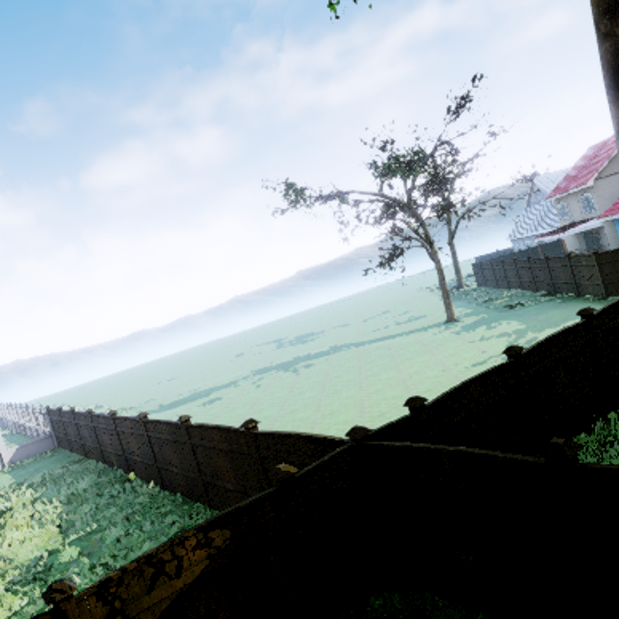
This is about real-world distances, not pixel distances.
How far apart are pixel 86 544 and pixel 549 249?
5220cm

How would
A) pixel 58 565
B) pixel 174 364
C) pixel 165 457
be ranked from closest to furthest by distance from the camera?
pixel 58 565
pixel 165 457
pixel 174 364

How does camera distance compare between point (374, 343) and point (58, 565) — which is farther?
point (374, 343)

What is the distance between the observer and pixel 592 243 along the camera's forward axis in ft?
160

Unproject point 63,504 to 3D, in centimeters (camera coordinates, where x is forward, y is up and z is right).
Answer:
(1614, -673, -846)

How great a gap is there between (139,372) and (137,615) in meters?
74.8

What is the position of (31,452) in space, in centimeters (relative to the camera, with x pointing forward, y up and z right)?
(2754, -846, -1639)

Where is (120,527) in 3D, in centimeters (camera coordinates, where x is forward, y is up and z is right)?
(1328, -607, -526)

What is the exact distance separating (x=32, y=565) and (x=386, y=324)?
122 feet

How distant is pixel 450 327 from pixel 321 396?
13.2 meters

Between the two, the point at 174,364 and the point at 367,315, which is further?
the point at 174,364

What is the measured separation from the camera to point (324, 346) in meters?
42.5

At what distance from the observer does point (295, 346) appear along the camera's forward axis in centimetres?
4920

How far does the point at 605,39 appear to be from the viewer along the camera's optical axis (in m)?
6.69

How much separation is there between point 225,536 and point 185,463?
7.79 meters

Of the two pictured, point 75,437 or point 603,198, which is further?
point 603,198

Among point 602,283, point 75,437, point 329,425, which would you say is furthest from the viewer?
point 602,283

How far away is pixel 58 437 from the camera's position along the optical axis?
2791 cm

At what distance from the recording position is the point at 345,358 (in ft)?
107

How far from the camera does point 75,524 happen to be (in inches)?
566

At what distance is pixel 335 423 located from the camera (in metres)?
18.2

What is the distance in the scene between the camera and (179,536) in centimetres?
600

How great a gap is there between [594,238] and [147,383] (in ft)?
148
